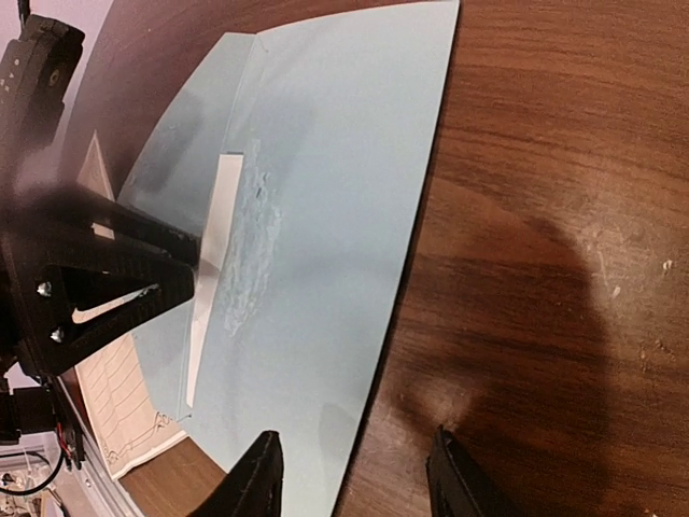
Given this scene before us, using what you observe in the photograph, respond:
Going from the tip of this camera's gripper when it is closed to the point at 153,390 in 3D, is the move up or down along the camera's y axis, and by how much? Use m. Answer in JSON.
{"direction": "down", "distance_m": 0.029}

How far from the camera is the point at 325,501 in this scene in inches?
4.82

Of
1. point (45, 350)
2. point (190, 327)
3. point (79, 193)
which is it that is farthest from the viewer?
point (190, 327)

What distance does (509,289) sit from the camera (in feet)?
0.31

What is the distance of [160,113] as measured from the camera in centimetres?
21.6

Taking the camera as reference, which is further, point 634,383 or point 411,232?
point 411,232

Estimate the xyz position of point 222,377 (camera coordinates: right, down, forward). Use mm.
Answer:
(-59, 56, 157)

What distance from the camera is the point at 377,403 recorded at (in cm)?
11.5

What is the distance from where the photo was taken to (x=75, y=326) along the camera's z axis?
0.400ft

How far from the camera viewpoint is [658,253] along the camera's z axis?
0.238 ft

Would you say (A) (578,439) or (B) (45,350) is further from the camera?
(B) (45,350)

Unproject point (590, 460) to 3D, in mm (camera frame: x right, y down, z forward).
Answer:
(68, 58, 77)

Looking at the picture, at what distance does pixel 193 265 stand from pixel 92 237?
0.206ft

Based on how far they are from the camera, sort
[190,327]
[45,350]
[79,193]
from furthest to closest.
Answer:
[190,327], [79,193], [45,350]

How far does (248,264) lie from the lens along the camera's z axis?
0.15 metres

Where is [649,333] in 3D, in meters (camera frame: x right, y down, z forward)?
(0.079, 0.020, 0.072)

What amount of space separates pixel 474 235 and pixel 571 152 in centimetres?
3.8

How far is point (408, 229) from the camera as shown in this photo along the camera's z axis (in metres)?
0.11

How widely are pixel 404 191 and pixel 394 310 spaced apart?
0.04m

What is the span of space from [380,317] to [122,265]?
9.8 centimetres

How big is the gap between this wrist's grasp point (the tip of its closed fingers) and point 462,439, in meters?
0.03

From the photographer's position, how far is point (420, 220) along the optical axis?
0.11 m

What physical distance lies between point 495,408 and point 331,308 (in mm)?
64

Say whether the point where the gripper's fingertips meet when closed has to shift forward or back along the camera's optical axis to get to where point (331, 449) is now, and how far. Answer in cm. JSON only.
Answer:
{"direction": "forward", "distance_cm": 3.1}

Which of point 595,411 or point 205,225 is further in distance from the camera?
point 205,225

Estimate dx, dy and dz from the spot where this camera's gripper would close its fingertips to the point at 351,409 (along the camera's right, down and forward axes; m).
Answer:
(-0.001, -0.001, 0.027)
